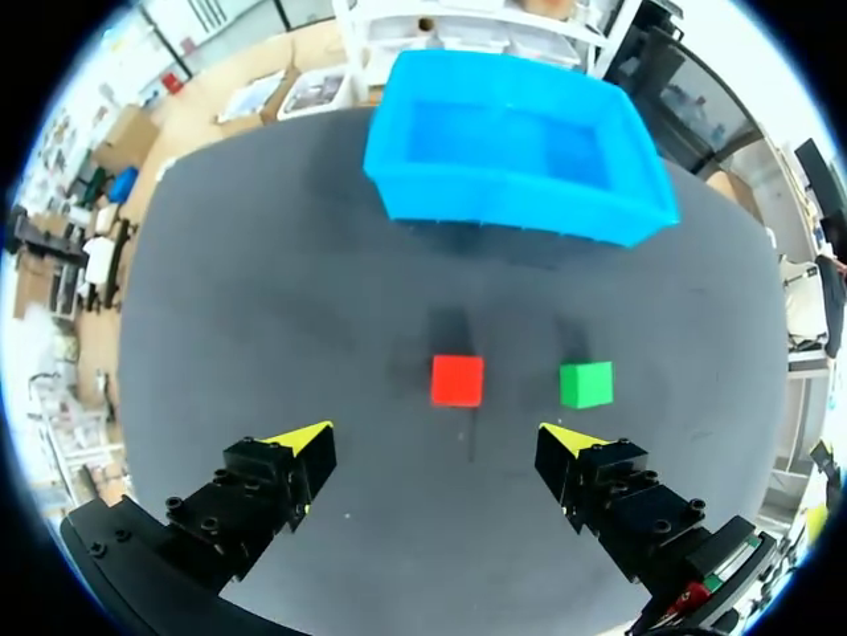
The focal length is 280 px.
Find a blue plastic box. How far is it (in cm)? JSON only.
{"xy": [483, 138], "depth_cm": 22.1}
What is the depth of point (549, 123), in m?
0.225
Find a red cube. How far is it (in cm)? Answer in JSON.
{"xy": [457, 374], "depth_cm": 16.8}
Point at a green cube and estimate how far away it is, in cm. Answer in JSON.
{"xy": [586, 384], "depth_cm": 16.7}
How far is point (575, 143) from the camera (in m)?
0.222
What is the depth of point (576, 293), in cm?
20.5
